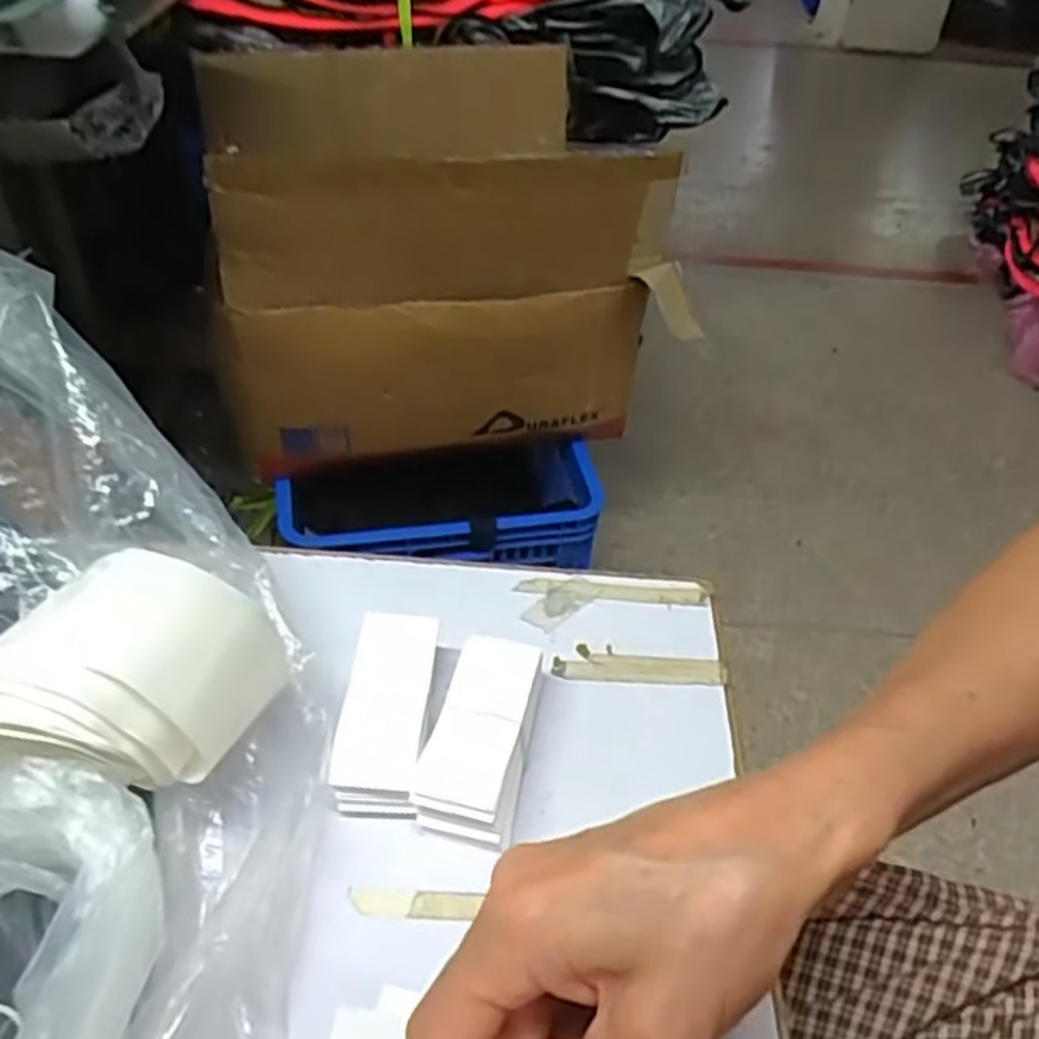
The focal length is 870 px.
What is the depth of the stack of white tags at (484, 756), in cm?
33.6
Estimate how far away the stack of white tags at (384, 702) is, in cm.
34.2
